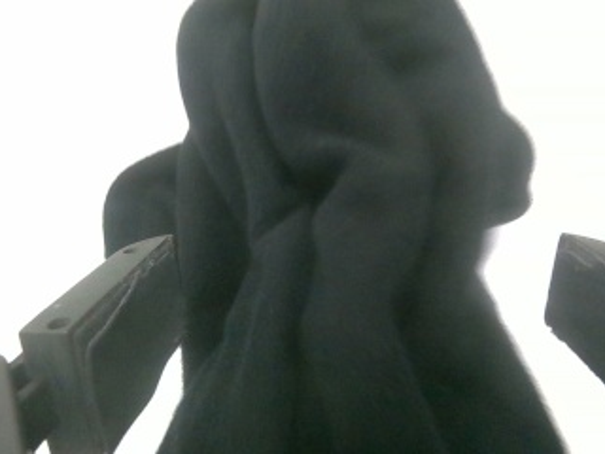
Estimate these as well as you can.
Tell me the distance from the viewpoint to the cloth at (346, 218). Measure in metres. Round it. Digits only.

0.09

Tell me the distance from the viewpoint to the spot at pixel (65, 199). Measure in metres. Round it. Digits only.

0.15

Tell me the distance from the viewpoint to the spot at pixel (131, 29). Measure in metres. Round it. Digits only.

0.20

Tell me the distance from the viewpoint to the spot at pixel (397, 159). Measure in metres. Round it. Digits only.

0.09

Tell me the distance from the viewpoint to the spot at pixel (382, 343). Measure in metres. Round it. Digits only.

0.08

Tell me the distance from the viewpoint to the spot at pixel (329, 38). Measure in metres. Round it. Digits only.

0.10

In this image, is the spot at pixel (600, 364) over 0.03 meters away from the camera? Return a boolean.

True

